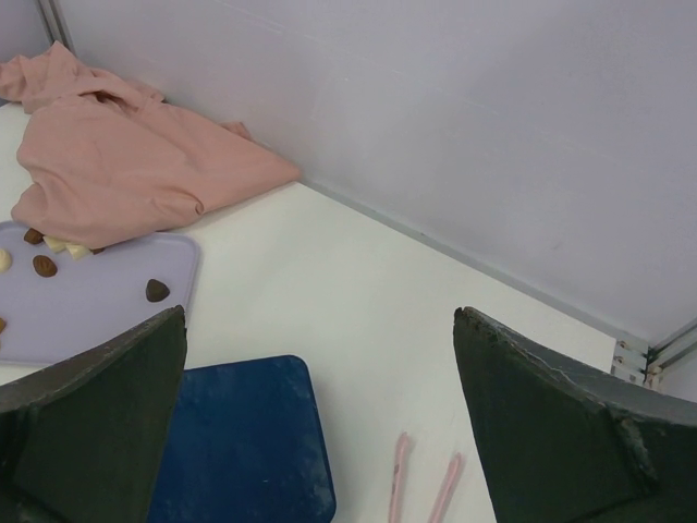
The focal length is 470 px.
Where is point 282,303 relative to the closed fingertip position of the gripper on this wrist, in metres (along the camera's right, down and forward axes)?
(-0.084, 0.042, 0.509)

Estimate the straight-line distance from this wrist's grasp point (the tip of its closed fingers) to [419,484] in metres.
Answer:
0.462

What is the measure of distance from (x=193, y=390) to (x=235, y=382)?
4.6cm

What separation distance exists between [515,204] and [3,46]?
0.925 metres

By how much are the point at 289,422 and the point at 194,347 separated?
182 mm

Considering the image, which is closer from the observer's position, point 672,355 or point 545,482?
point 545,482

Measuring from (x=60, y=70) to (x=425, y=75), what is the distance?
649mm

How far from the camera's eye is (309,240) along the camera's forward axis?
0.736 meters

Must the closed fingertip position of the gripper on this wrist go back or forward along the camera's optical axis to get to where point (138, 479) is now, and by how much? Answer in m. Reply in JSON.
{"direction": "back", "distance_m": 0.042}

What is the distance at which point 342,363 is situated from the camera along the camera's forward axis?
61.7 cm

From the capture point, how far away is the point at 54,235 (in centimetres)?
62.2

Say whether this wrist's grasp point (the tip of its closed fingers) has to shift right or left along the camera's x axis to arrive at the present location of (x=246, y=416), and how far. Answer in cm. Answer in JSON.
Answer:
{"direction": "left", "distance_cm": 9.8}

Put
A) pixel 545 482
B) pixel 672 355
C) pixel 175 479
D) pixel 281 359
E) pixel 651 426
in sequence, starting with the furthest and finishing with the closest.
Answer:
pixel 672 355, pixel 281 359, pixel 175 479, pixel 545 482, pixel 651 426

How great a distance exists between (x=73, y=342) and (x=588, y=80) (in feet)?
2.251

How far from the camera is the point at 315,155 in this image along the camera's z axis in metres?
0.801

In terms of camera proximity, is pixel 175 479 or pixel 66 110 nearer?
pixel 175 479

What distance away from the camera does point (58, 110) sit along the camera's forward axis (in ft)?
2.358

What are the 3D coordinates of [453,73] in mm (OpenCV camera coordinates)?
(131, -236, 598)

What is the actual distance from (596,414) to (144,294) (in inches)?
25.30

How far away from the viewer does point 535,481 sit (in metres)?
0.094

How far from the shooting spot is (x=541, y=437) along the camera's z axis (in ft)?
0.301

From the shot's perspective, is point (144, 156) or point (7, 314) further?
point (144, 156)

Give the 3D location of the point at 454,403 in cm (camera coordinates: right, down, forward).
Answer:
(13.4, 18.1, 60.5)

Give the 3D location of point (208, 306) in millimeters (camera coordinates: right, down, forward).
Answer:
(-193, 62, 637)

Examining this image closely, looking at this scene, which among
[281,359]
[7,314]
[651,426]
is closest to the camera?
[651,426]

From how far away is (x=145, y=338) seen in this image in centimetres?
11.2

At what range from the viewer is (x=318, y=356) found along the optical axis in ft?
2.020
